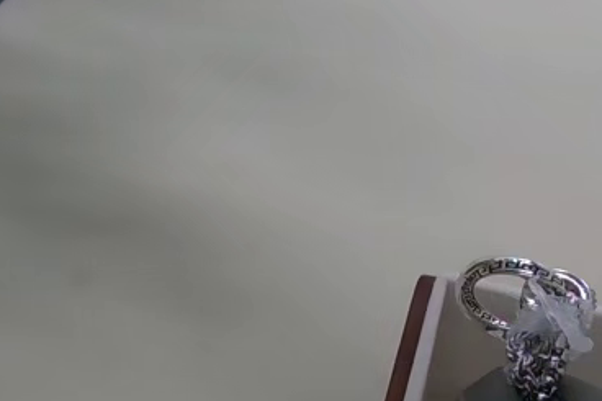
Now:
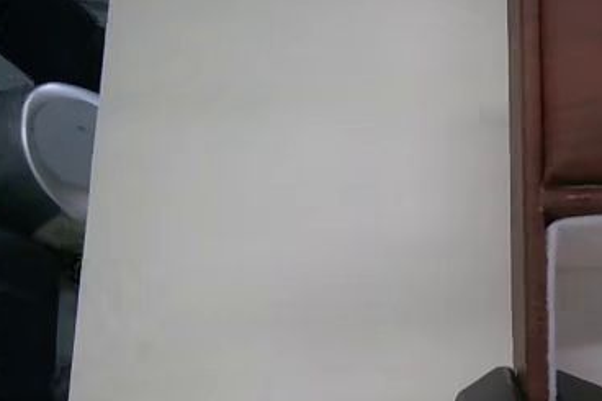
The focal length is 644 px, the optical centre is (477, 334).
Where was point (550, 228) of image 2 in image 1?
moved
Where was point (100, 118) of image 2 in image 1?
out of view
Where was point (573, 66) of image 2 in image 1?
out of view
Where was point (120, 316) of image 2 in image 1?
out of view
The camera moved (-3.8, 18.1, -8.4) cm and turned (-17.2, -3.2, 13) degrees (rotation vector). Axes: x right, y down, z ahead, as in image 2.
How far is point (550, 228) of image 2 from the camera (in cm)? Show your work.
Same point in image 1: it moved, so can't triangulate
Depth by eye ≈ 8.2 cm
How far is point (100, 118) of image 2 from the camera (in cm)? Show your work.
Same point in image 1: out of view, so can't triangulate
Depth by eye ≈ 24.3 cm
